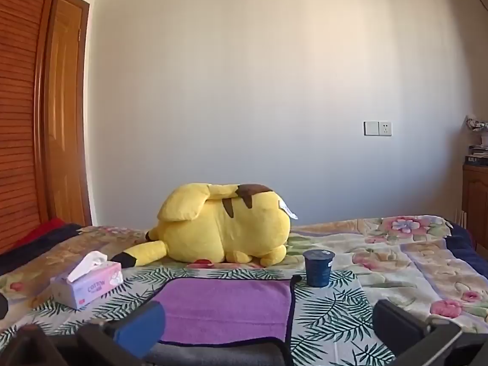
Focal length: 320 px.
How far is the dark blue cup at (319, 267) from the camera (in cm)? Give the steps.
Physical size ~ 7.8 cm
Opposite edges: (319, 249), (319, 287)
Size in the image = 287 - 249 = 38 px
Depth = focal length * physical size / size in the image = 320 * 7.8 / 38 = 65.7 cm
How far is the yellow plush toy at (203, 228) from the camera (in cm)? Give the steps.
Physical size ~ 21.2 cm
Opposite edges: (203, 183), (204, 259)
Size in the image = sqrt((204 - 203)**2 + (259 - 183)**2) = 76 px
Depth = focal length * physical size / size in the image = 320 * 21.2 / 76 = 89.3 cm
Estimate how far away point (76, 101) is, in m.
1.695
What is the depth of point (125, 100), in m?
1.778
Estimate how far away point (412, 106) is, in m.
1.633
